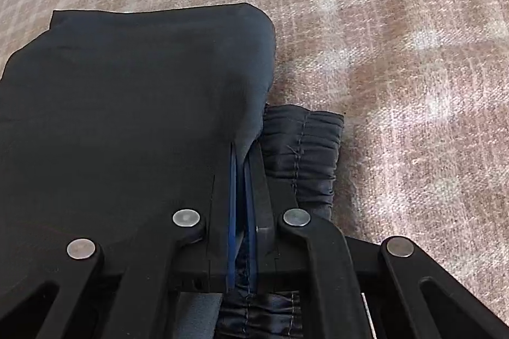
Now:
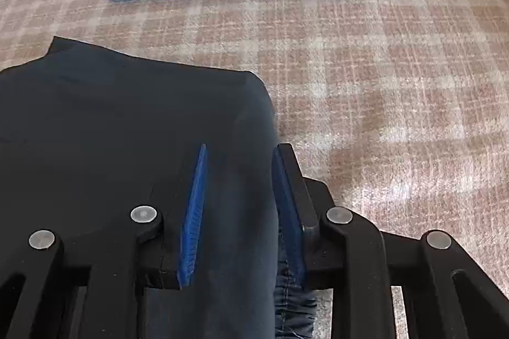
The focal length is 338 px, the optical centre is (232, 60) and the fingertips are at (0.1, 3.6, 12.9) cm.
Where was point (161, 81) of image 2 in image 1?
[158, 31]
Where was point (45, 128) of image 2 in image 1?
[47, 98]
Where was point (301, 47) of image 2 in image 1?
out of view
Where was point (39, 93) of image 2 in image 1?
[42, 67]
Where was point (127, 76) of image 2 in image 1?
[124, 33]
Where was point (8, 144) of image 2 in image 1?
[17, 123]
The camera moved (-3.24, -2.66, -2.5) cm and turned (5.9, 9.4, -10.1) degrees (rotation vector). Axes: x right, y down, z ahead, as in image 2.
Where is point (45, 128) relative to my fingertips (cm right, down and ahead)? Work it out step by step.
Match in image 1: (47, 98)
Lens distortion: large, but it mostly cancels out here
Corrected for the turn = (47, 98) rotated by (-5.9, -9.4, 10.1) degrees = (-44, 97)
Parallax in x = -44 - 45 = -89 px
Pixels from centre = -44 - 232 = -276 px
Depth = (focal length × move right - pixels from centre × move ahead) / parallax = (338 × (-3.24) - (-276) × (-2.5)) / (-89) = (-1095.12 - 690) / (-89) = -1785.12 / (-89) = 20.1 cm
Right of the camera ≈ -12.7 cm
Down from the camera ≈ 4.6 cm
Offset = (right, down, depth) - fingertips = (-12.7, 4.6, 20.1) - (0.1, 3.6, 12.9) = (-12.8, 1.0, 7.2) cm
Between the fingers? no
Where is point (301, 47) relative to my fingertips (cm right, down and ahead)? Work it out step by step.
Match in image 1: out of view, so can't triangulate
Estimated depth ≈ 25.1 cm
Right of the camera = (x - centre x) × depth / focal length = (301 - 232) × 25.1 / 338 = 5.1 cm
Down from the camera = (y - centre y) × depth / focal length = (47 - 60) × 25.1 / 338 = -1.0 cm
Offset = (right, down, depth) - fingertips = (5.1, -1.0, 25.1) - (0.1, 3.6, 12.9) = (5.0, -4.6, 12.2) cm
Between the fingers? no
